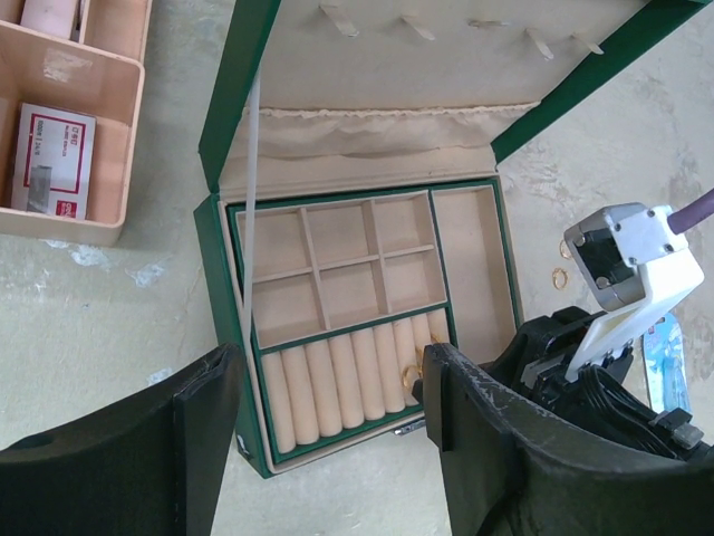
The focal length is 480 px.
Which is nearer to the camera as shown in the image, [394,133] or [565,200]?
[394,133]

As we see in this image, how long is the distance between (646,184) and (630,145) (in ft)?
0.17

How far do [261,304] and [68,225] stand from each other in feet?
0.37

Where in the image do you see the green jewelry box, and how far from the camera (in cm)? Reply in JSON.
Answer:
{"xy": [464, 256], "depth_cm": 38.3}

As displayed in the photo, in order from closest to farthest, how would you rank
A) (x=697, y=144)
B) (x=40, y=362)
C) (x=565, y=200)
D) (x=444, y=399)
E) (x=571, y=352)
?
(x=444, y=399) < (x=571, y=352) < (x=40, y=362) < (x=565, y=200) < (x=697, y=144)

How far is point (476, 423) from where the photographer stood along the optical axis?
0.305ft

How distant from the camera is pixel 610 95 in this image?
556 millimetres

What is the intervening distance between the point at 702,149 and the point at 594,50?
50.3cm

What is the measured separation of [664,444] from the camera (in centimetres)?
20.2

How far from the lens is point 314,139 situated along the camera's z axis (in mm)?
275

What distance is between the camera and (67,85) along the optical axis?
0.846ft

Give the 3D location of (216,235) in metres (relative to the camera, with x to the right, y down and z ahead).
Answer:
(-0.082, -0.019, 0.281)

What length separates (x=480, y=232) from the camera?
393mm

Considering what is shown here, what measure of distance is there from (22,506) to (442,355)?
0.10 metres

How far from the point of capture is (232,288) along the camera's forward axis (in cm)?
28.0

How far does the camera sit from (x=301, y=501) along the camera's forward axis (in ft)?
1.15

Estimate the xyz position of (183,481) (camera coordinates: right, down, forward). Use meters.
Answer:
(-0.035, 0.043, 0.096)

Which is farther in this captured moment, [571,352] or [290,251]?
[290,251]

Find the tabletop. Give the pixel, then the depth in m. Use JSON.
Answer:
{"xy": [51, 324], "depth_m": 0.285}
